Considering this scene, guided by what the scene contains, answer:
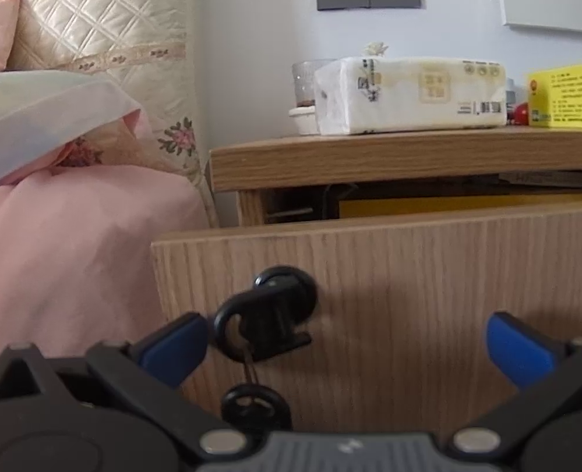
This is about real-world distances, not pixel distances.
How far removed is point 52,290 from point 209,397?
13.2cm

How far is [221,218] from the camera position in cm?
69.2

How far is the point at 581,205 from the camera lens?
142 mm

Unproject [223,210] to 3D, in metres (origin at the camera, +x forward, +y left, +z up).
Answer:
(0.690, 0.109, 0.040)

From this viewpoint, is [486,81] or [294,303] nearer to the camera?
[294,303]

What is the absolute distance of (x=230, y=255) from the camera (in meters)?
0.148

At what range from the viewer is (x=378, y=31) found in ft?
2.047

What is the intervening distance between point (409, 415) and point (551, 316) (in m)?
0.069

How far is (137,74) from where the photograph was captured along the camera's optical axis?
0.534 meters

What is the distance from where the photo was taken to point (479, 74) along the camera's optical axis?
287mm

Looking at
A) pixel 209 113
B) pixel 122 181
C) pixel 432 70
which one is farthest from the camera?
pixel 209 113

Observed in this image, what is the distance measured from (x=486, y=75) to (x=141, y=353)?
0.303 m

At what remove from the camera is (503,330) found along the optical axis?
0.118 meters

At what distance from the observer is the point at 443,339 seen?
0.149 m

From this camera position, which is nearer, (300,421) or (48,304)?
(300,421)

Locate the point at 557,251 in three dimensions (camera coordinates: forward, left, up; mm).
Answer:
(138, -98, -7)

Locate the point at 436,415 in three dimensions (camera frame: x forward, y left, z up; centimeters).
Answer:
(15.7, -5.7, -7.4)

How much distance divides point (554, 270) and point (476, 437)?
10.9 centimetres

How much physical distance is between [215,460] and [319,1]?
693 millimetres

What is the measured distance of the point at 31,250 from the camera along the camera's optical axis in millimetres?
232

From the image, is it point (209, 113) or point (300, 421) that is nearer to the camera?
point (300, 421)

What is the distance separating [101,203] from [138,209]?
4.2 centimetres

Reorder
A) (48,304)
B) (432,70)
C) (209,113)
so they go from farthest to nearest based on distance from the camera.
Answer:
1. (209,113)
2. (432,70)
3. (48,304)
